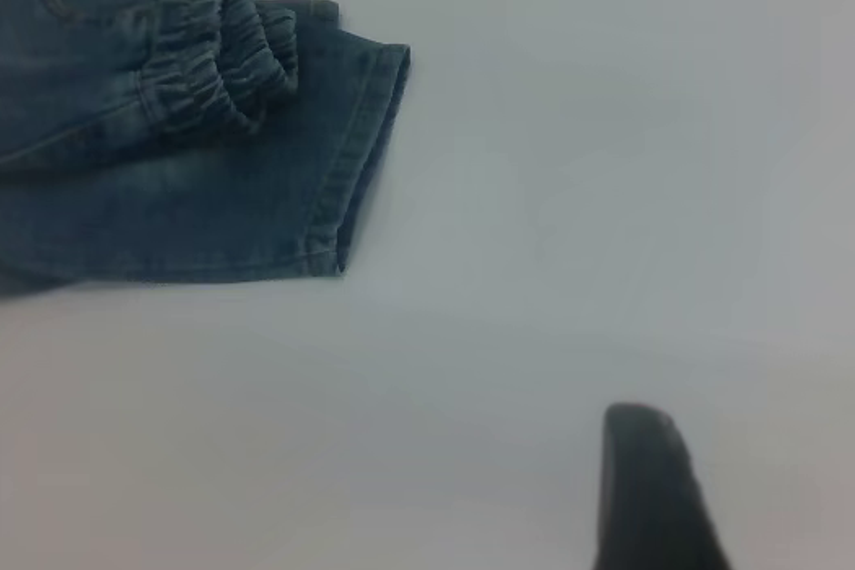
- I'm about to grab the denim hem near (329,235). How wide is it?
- 0.024m
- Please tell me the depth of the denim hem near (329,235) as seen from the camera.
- 0.536m
